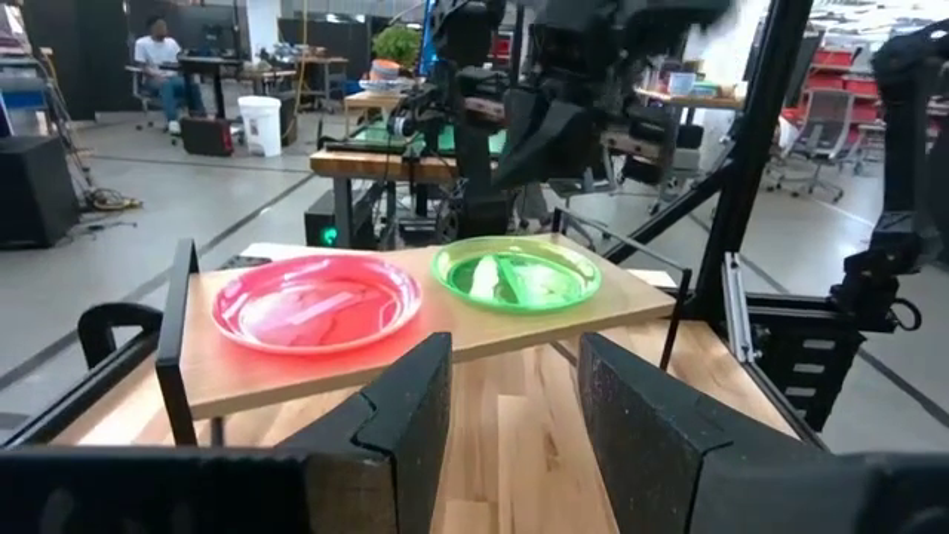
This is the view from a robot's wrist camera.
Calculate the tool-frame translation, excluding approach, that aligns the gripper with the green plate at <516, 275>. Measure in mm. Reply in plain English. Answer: Go 26 mm right and 108 mm down.
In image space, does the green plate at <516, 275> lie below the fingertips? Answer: No.
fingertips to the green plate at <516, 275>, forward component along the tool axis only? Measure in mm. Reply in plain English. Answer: The green plate at <516, 275> is 339 mm ahead.
